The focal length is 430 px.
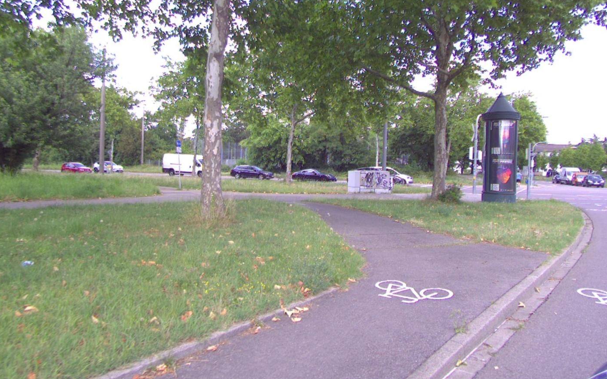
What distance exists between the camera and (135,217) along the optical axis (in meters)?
8.80

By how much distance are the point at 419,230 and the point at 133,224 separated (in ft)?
20.3

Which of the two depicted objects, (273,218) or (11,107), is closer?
(273,218)

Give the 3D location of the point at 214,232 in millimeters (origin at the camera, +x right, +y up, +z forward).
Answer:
(-1591, -735, 7552)

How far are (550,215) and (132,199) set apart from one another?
13941 mm

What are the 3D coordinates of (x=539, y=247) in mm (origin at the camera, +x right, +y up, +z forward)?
(4116, -969, 8168)

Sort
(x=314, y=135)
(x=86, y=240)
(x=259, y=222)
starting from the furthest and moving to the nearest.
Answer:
1. (x=314, y=135)
2. (x=259, y=222)
3. (x=86, y=240)

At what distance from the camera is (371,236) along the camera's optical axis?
29.3 ft

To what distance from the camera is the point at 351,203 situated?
53.1 ft

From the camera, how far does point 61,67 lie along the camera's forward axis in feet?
68.8

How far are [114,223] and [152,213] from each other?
2101 millimetres

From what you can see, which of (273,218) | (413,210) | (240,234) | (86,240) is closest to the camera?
(86,240)

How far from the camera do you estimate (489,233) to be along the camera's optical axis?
9.18m

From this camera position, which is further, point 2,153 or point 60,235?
point 2,153

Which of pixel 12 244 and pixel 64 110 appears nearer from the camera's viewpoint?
pixel 12 244

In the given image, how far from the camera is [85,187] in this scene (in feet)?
51.0

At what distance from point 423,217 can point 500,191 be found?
12.4 m

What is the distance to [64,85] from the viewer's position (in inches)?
805

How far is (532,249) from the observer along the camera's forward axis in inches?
317

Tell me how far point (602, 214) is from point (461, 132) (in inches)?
1492

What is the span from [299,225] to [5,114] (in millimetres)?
16263

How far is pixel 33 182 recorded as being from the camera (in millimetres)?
14984

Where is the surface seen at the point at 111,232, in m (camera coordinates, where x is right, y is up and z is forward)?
(-3.35, -0.73, 7.22)
